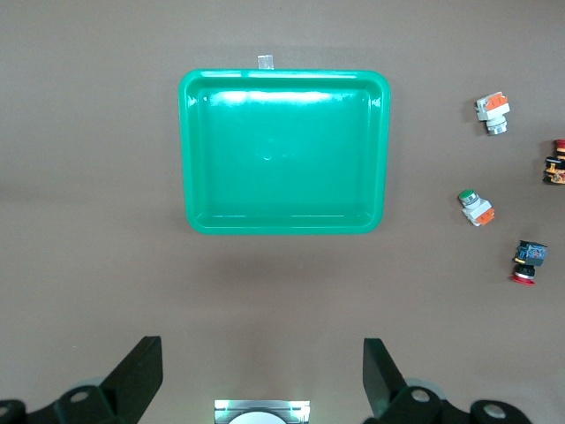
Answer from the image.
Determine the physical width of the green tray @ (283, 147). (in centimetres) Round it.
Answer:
33
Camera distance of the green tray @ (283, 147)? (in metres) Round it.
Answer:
0.58
